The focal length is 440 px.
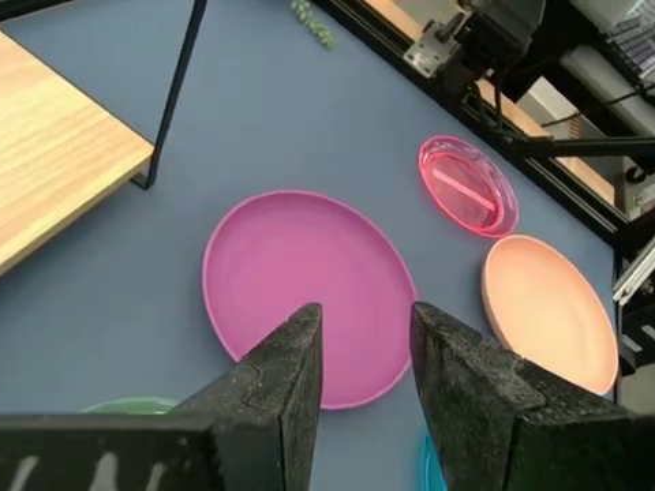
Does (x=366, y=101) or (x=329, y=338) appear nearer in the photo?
(x=329, y=338)

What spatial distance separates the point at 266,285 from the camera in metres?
0.366

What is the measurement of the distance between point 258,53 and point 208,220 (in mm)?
256

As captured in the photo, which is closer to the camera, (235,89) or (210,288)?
(210,288)

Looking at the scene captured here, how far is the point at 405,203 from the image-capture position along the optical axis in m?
0.508

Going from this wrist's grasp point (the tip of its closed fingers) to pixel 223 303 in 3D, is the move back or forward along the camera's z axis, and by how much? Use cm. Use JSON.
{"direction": "forward", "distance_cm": 22.6}

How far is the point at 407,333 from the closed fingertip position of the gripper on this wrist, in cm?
29.5

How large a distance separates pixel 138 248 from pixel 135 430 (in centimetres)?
33.1

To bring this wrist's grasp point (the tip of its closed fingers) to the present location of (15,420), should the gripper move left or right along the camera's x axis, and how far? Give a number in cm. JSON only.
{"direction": "left", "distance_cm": 3.6}

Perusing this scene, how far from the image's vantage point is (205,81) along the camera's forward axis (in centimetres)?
46.6

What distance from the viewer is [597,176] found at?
2.509 ft

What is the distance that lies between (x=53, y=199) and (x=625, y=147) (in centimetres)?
66.8

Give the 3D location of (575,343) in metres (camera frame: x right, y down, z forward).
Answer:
(0.288, 0.114, 0.507)

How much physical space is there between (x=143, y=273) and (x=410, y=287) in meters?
0.231

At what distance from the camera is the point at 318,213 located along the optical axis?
0.421 m

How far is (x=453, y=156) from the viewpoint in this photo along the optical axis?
1.973 feet

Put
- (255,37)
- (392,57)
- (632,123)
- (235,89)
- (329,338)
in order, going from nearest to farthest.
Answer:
(329,338)
(235,89)
(255,37)
(392,57)
(632,123)

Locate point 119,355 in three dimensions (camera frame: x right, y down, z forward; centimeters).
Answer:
(-13.9, 7.3, 29.4)

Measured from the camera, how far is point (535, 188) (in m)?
0.667

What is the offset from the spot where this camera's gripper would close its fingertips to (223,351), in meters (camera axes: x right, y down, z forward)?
(-0.088, 0.058, 0.218)

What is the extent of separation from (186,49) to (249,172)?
0.167 metres

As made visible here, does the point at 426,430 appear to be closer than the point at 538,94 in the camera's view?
Yes

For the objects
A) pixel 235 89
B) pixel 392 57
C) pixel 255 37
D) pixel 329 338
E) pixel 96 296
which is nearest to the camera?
pixel 96 296

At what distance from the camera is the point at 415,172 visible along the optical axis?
0.549 meters

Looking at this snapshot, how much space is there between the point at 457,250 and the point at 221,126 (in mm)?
292

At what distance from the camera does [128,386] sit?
287mm

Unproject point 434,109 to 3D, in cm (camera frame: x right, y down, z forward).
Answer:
(15.7, -20.0, 64.9)
